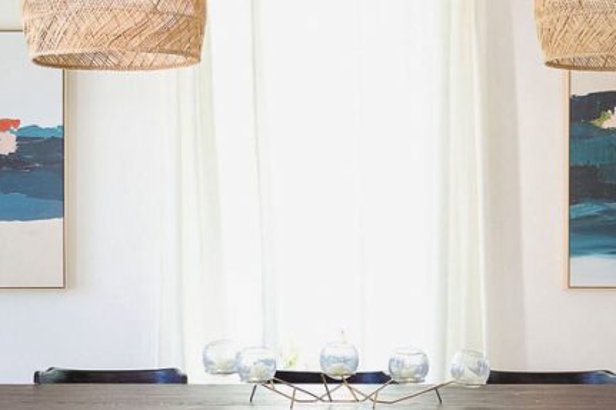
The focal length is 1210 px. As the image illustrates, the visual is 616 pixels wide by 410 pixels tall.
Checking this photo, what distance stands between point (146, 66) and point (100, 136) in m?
1.58

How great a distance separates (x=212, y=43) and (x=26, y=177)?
0.97 m

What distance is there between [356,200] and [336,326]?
0.55 metres

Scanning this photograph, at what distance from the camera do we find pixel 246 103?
5146mm

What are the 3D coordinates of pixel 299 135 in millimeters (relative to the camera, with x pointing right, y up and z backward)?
(-41, 303, -5346)

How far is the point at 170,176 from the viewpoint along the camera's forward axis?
5064 mm

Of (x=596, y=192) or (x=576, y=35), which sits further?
(x=596, y=192)

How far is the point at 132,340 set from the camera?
5135 mm

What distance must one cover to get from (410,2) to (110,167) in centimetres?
144

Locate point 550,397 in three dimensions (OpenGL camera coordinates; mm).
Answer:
(768, -617, -3958)

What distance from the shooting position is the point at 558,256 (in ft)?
17.6

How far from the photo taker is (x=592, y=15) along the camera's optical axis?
3.47 m

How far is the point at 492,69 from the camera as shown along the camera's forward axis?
5.37 m

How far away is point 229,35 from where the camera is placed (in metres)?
5.17

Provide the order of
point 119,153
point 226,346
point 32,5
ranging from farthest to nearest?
point 119,153, point 226,346, point 32,5

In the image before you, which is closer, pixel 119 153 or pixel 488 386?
pixel 488 386

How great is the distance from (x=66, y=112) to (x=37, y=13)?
2.02 m

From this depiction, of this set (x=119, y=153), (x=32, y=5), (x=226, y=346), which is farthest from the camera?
(x=119, y=153)

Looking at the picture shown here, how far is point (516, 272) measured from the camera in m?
5.33

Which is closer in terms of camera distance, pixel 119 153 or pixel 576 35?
pixel 576 35

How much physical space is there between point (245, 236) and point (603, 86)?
1.65 m

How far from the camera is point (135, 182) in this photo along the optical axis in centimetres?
516

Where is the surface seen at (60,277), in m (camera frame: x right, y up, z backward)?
(-1.05, -0.31, -5.08)
